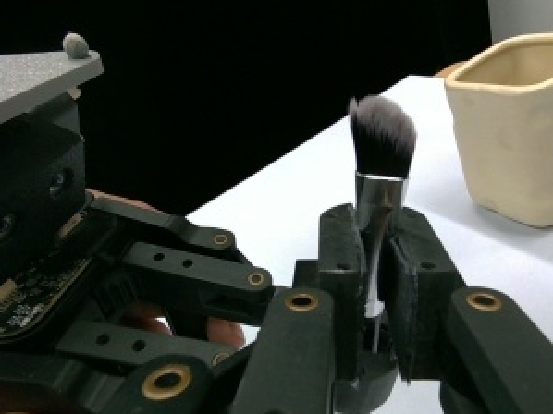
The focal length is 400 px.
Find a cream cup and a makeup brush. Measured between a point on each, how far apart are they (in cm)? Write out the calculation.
Cream cup: at (537, 122), depth ≈ 22.5 cm
Makeup brush: at (380, 163), depth ≈ 8.4 cm
Offset in the image plane ≈ 11.3 cm
Depth offset = 22.5 - 8.4 = 14.1 cm
Distance = sqrt(offset in the image plane^2 + depth offset^2) = sqrt(11.3^2 + 14.1^2) = 18.1 cm
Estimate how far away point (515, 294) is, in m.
0.245
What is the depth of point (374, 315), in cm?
9.5
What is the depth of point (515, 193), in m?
0.267
